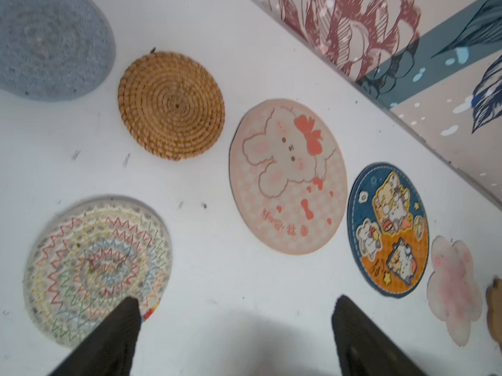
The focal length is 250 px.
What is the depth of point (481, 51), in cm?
33.0
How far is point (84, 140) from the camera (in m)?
0.214
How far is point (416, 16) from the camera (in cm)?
32.0
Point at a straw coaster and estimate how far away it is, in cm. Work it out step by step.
Location: (171, 101)
Edges: (129, 130), (213, 79)
Size in the image = sqrt((213 - 129)^2 + (130 - 79)^2) = 98 px
Physical size: about 10.5 cm
Distance from the camera = focal length * physical size / size in the image = 250 * 10.5 / 98 = 26.8 cm
